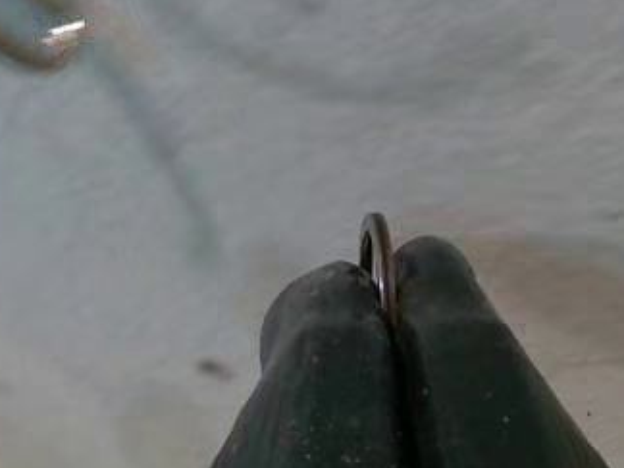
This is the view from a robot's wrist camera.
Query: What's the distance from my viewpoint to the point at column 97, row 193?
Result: 0.153 metres
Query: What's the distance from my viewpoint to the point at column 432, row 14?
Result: 0.093 metres
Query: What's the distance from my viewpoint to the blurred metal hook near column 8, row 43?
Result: 0.133 metres
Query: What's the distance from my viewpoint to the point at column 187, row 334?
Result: 0.174 metres
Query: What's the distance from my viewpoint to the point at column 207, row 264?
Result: 0.151 metres
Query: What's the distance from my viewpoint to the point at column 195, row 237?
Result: 0.147 metres
